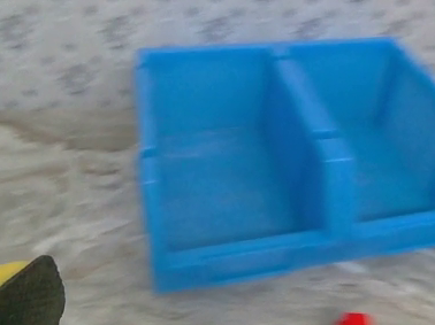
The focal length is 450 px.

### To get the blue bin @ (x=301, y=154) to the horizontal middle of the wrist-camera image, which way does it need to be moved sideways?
left

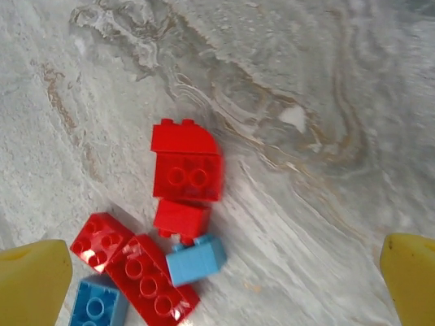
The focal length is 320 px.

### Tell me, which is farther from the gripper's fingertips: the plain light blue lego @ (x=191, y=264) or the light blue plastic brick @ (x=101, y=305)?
light blue plastic brick

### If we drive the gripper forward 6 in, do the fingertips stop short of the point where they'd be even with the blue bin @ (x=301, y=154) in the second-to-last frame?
Yes.

